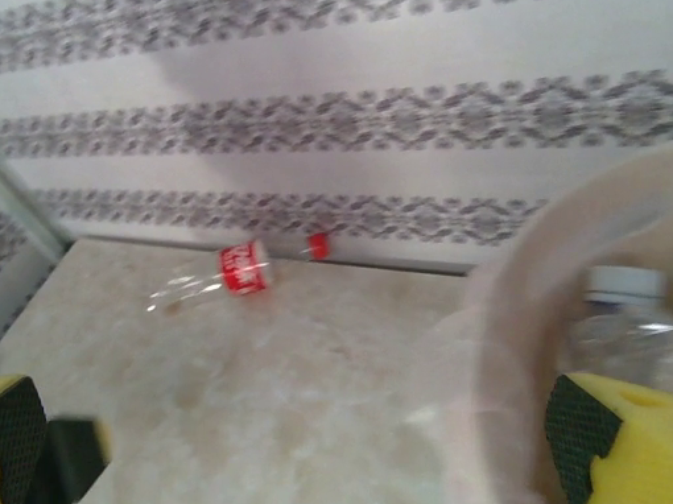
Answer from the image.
Prompt: A laser rangefinder at the camera fires one pulse that strikes both the bottle @ x=238, y=271 and the white cap @ x=614, y=284. Does the reflection off the bottle @ x=238, y=271 come back later?
Response: Yes

Prompt: Taking x as the pixel column, increasing rightward, which object would argmin over x return: the bottle @ x=238, y=271 or the white cap @ x=614, y=284?
Response: The bottle

